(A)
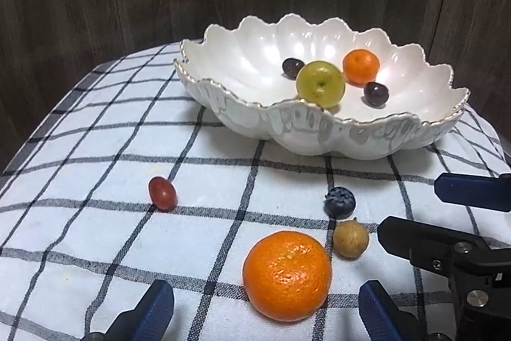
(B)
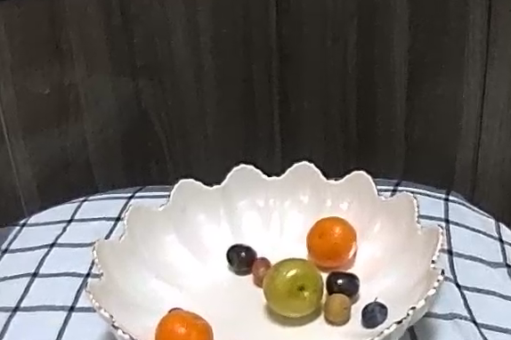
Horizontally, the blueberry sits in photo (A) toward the right.
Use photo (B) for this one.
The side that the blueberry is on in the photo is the right.
